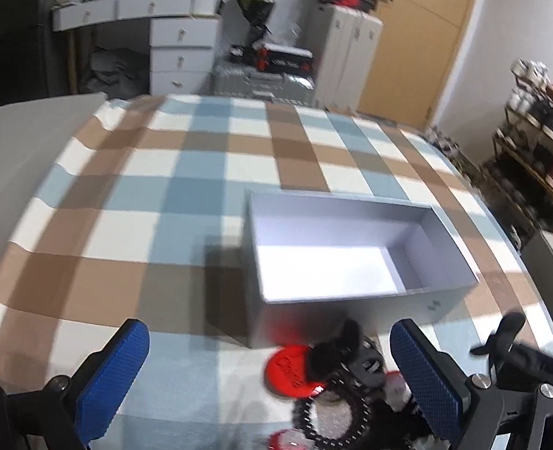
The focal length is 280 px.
**Question:** Which is closer to where the photo was taken from, pixel (345,418) or pixel (471,289)?
**Answer:** Pixel (345,418) is nearer.

**Question:** When you look at this picture and think about how far things are from the camera, which would you say is nearer, pixel (398,333) or pixel (188,289)?
**Answer:** Pixel (398,333), I think.

**Question:** Please compute the straight-line distance between pixel (236,252) and pixel (188,289). Answer in cm.
**Answer:** They're about 5.6 cm apart.

**Question:** Please compute the straight-line distance between pixel (413,296) and pixel (345,418). Answer in cm.
**Answer:** Estimated: 9.6 cm.

